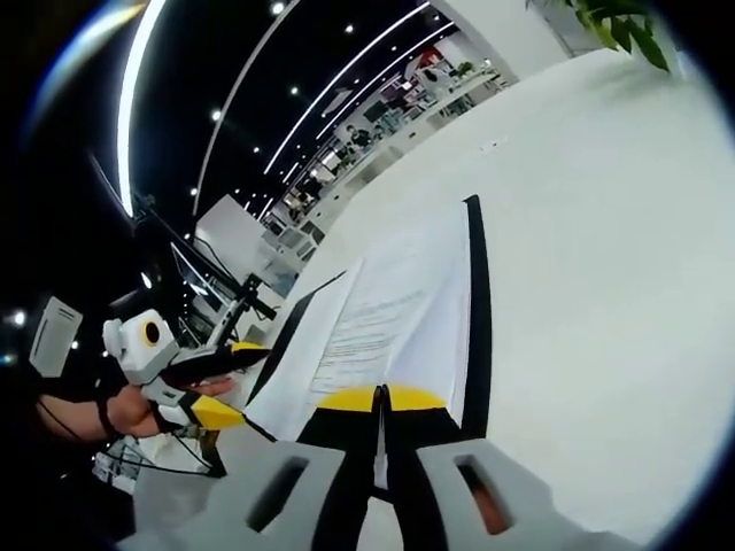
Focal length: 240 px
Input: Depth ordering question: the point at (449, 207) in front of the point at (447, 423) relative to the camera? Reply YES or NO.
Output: NO.
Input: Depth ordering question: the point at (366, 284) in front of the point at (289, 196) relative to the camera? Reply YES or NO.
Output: YES.
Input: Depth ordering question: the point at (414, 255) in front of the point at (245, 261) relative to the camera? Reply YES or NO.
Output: YES.
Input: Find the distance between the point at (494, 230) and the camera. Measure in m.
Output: About 0.21 m.
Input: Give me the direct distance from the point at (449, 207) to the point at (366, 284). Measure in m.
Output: About 0.15 m.
